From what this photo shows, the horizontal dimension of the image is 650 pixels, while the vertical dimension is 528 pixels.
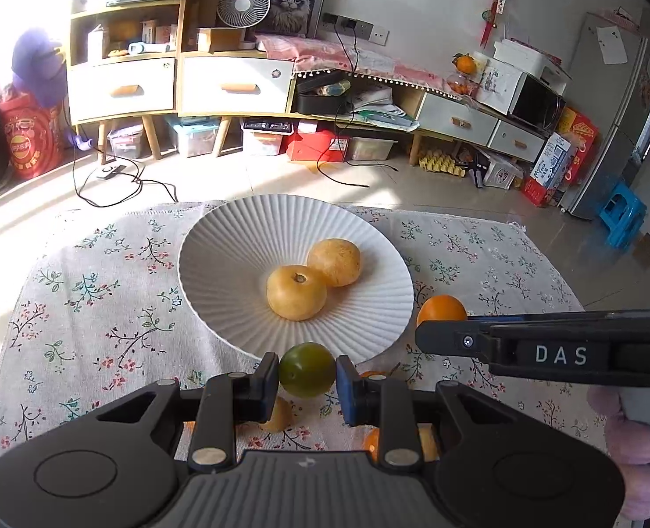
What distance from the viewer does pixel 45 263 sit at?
0.802ft

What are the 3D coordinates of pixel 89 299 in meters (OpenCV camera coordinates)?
(-0.210, 0.028, 0.236)

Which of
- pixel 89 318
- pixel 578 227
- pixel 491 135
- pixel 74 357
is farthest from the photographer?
pixel 578 227

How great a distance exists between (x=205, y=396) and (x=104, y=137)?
3.918 feet

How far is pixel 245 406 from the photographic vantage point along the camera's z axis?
0.308 ft

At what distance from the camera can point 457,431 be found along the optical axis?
0.217 ft

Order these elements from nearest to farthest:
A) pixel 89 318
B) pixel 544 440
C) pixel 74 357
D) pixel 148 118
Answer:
pixel 544 440 < pixel 74 357 < pixel 89 318 < pixel 148 118

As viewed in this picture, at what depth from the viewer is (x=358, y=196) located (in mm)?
1116

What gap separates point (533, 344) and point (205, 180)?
1.060m

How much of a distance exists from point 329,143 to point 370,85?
0.293 meters

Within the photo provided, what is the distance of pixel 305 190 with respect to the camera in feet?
3.480

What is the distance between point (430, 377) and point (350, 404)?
0.192 meters

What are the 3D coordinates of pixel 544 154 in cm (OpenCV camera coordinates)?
(126.6, -64.9, 148.9)

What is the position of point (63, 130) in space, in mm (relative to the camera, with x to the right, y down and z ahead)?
(-988, -544, 878)

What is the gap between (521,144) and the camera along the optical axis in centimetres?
144.0

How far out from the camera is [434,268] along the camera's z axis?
1.263 feet

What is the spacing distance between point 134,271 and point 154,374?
0.109m

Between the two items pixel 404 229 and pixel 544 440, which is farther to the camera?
pixel 404 229

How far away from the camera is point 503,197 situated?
60.25 inches

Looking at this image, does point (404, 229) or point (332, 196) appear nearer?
point (404, 229)

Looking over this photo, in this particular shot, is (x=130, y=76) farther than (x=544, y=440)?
Yes

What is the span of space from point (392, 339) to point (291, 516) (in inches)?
8.29

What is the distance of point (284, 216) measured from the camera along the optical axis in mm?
341
